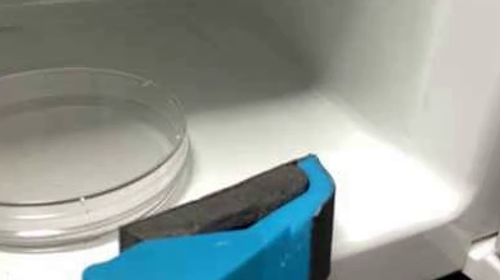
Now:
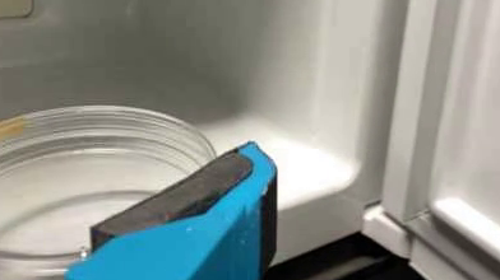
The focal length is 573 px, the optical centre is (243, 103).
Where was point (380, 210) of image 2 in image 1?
[493, 249]
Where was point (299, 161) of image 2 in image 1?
[386, 170]
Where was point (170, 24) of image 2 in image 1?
out of view
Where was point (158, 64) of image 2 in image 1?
[219, 11]
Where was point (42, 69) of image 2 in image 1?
[85, 9]
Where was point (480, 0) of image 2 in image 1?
out of view
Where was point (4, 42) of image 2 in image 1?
out of view
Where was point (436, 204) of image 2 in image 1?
out of view
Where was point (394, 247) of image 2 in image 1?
out of view
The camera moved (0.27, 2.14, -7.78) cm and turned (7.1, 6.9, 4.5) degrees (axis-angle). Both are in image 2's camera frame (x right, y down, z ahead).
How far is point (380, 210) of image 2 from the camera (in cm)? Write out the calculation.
Same point in image 1: (493, 249)
Lens distortion: small
Without the rotation = (493, 249) rotated by (-7.1, -6.9, -4.5) degrees = (435, 301)
Parallax in y = 301 - 210 = 91 px
Pixels from centre = 301 - 103 = 198 px
Depth = (focal length * move down - pixels from centre * move ahead) / parallax = (573 * 2.14 - 198 * (-7.78)) / 91 = (1226.22 - (-1540.44)) / 91 = 2766.66 / 91 = 30.4 cm
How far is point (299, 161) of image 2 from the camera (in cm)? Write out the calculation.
Same point in image 1: (386, 170)
Lens distortion: small
Without the rotation = (386, 170) rotated by (-7.1, -6.9, -4.5) degrees = (324, 232)
Parallax in y = 232 - 161 = 71 px
Pixels from centre = 232 - 103 = 129 px
Depth = (focal length * move down - pixels from centre * move ahead) / parallax = (573 * 2.14 - 129 * (-7.78)) / 71 = (1226.22 - (-1003.62)) / 71 = 2229.84 / 71 = 31.4 cm
